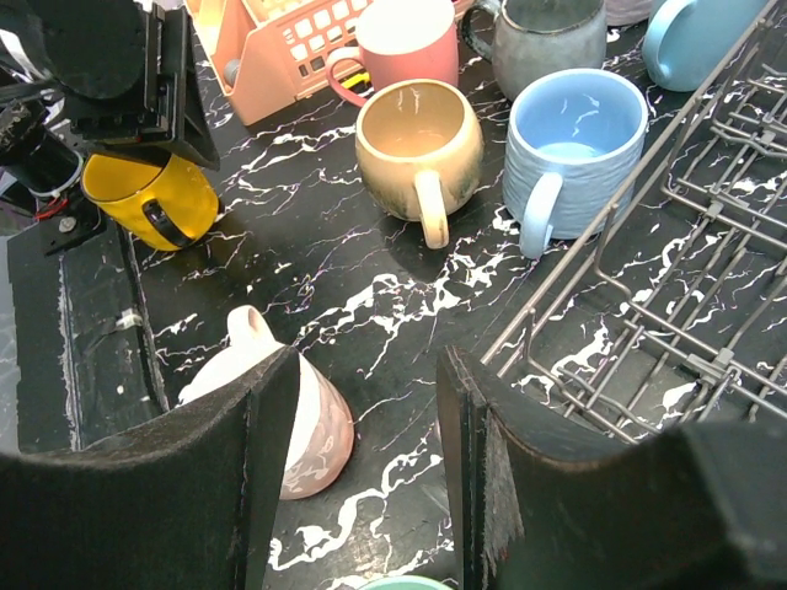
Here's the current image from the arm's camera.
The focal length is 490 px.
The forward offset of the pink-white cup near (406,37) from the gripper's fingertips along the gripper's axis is 32.2 centimeters.
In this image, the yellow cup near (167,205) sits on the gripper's left.
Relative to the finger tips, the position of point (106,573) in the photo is lower.
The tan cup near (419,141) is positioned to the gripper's right.
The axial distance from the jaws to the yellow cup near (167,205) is 24.4 centimeters.
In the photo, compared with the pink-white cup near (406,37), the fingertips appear lower.
